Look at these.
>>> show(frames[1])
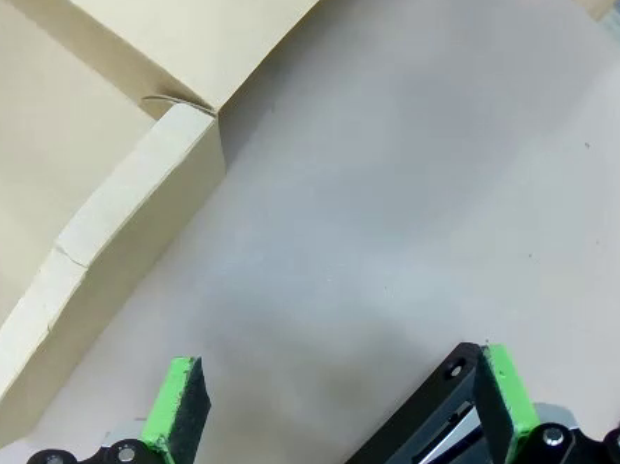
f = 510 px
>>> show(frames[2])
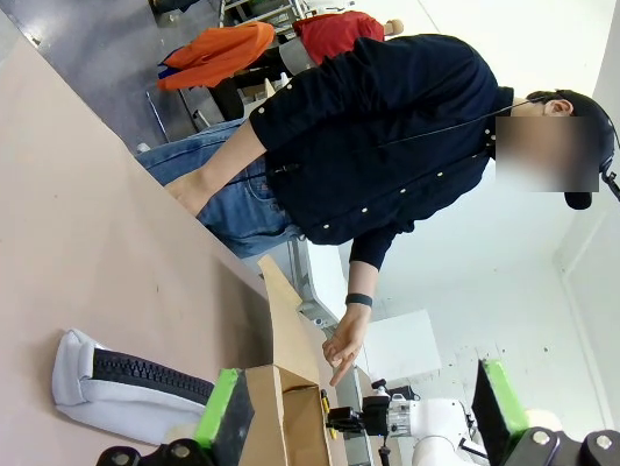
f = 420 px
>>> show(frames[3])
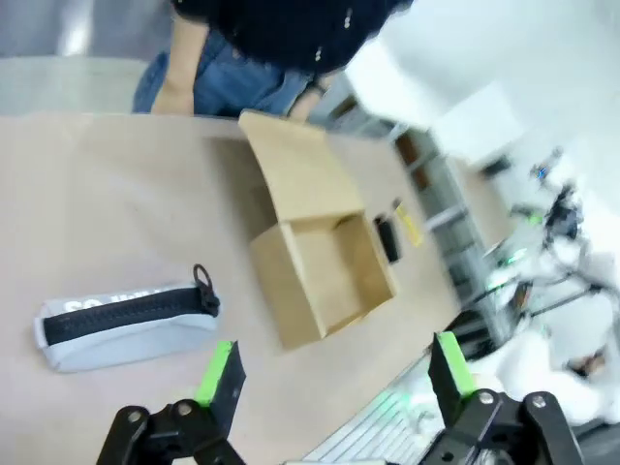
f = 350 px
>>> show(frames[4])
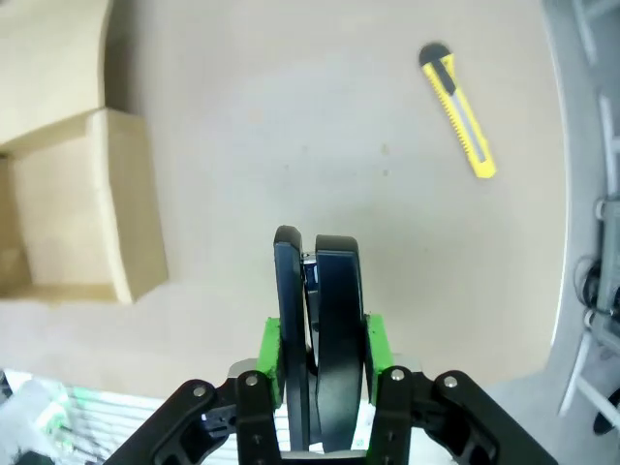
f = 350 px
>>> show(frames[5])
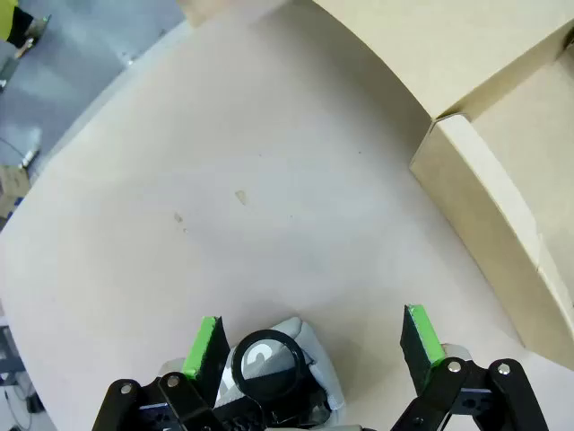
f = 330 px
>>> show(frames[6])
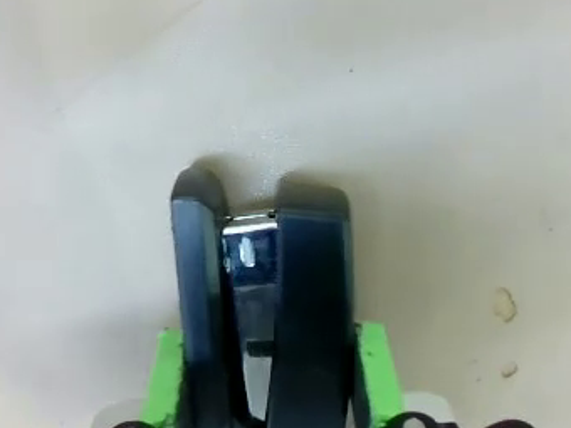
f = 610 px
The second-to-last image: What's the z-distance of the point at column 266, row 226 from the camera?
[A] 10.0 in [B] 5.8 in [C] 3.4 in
A
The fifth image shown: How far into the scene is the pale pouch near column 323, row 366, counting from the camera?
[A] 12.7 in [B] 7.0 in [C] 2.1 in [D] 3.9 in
B
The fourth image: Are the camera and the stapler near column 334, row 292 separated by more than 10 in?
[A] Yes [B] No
B
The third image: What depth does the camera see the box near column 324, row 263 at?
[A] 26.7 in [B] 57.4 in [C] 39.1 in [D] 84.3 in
A
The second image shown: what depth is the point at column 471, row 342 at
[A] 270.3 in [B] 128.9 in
B
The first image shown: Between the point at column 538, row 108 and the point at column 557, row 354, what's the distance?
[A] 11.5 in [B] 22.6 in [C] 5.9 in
C
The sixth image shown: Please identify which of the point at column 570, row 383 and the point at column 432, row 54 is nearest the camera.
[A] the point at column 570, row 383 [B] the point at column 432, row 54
B
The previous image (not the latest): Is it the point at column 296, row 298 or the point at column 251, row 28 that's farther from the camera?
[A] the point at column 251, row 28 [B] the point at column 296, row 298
A
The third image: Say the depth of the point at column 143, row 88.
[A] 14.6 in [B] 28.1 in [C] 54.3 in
B
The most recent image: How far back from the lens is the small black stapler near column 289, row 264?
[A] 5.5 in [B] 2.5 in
A
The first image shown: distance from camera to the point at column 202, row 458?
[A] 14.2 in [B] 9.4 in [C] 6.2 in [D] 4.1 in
B
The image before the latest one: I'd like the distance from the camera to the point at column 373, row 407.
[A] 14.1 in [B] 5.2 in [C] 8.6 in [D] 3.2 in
C
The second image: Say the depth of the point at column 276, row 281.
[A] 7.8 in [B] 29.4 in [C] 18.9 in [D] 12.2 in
B
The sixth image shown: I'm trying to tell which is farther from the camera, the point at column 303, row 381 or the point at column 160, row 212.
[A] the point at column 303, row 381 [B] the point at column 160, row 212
B
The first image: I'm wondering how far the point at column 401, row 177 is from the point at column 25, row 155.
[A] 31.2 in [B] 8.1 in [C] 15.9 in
B
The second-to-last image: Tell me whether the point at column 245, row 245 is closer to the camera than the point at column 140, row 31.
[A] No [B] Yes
B
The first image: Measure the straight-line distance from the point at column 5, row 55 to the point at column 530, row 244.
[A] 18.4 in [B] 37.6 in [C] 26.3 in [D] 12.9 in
D
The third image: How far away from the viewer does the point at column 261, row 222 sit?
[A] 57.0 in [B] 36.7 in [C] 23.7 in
C
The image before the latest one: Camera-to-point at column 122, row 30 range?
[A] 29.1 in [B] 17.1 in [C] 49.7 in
C
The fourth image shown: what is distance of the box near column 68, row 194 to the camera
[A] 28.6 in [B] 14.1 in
B
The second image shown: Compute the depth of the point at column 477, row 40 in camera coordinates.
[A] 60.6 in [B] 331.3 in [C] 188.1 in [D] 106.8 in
D
